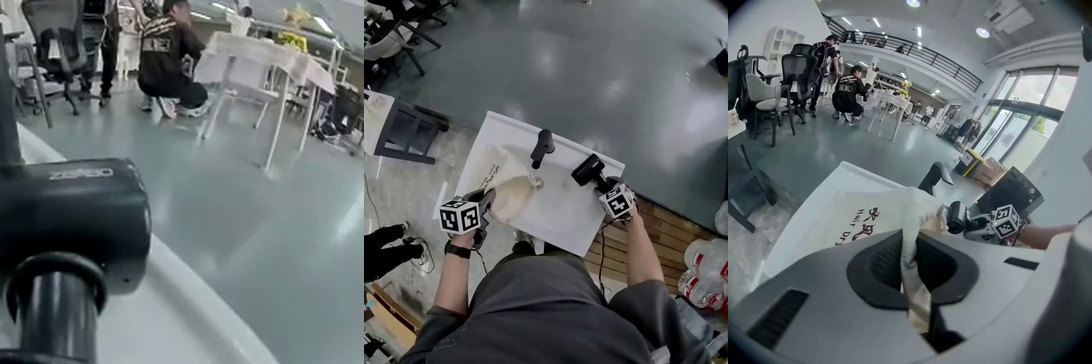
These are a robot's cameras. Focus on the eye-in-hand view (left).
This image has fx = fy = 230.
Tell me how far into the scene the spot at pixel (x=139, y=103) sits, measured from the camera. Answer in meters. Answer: Roughly 2.72 m.
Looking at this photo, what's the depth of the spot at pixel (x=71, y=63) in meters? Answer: 1.85 m or so.
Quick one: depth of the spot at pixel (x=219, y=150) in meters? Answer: Its depth is about 1.85 m.
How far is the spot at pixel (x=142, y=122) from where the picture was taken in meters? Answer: I'd estimate 2.10 m.
